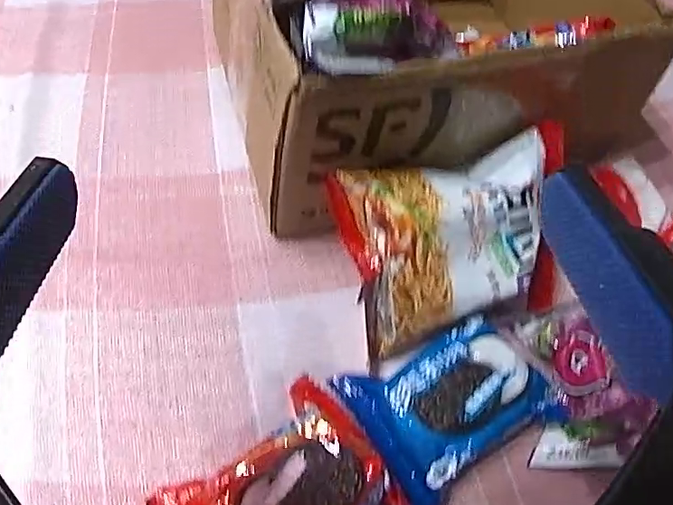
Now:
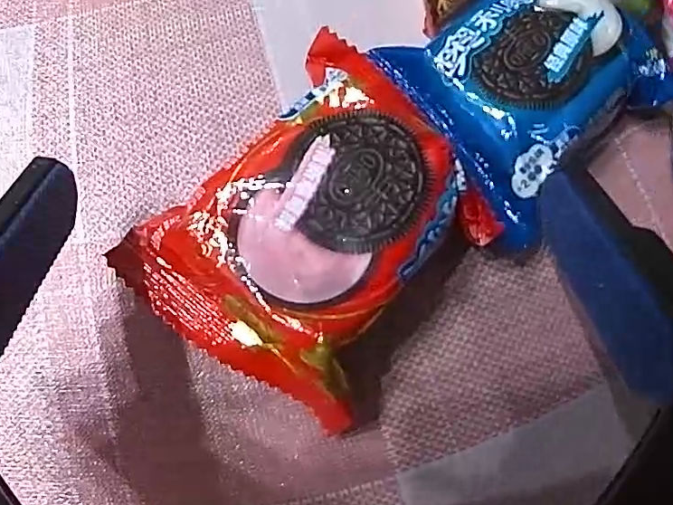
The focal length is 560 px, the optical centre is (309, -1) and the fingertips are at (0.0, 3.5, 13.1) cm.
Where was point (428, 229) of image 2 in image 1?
out of view
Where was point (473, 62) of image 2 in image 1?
[414, 399]
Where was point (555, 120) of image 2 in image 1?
[463, 443]
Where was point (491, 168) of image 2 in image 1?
[415, 467]
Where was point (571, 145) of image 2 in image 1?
[471, 458]
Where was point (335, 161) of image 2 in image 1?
[306, 468]
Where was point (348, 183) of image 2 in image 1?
[314, 482]
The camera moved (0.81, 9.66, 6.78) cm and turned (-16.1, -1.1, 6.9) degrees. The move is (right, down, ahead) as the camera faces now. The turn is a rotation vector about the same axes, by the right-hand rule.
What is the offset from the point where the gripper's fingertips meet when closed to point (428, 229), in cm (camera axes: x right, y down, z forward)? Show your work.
Match in image 1: out of view, so can't triangulate
Depth ≈ 12.7 cm
Right of the camera ≈ 2.9 cm
Down from the camera ≈ 5.7 cm
Offset = (right, down, depth) - fingertips = (2.9, 5.7, 12.7) - (0.0, 3.5, 13.1) = (2.9, 2.2, -0.4) cm
Is that point where the fingertips would close? no
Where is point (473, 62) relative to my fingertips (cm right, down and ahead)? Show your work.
Match in image 1: (414, 399)
Lens distortion: too large to triangulate
Depth ≈ 16.1 cm
Right of the camera ≈ 4.9 cm
Down from the camera ≈ 1.9 cm
Offset = (right, down, depth) - fingertips = (4.9, 1.9, 16.1) - (0.0, 3.5, 13.1) = (4.9, -1.6, 3.0) cm
Is that point where the fingertips would close? no
